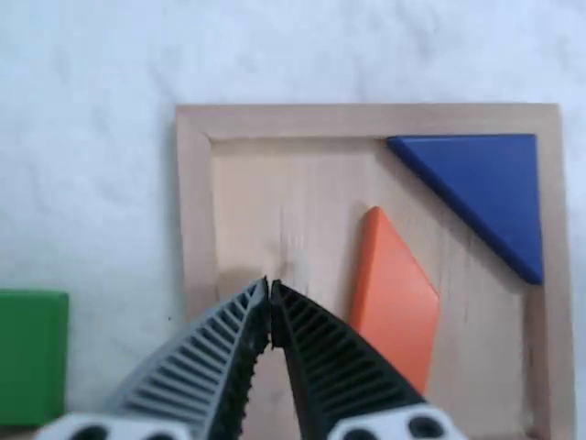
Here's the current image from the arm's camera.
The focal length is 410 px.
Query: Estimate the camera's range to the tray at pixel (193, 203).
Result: 12.6 cm
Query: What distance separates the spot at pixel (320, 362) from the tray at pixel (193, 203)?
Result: 6.2 cm
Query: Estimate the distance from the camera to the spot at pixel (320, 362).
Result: 9.2 cm
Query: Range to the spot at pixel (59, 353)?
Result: 11.7 cm
